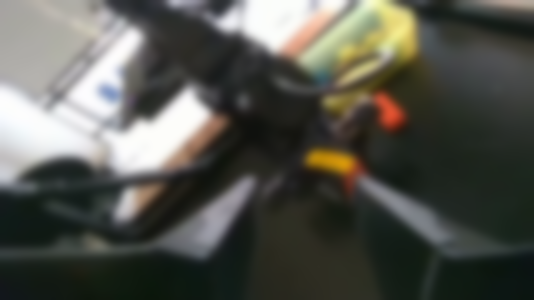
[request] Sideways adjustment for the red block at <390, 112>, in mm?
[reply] Right: 146 mm
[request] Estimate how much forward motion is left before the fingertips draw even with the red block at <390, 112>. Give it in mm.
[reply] 309 mm
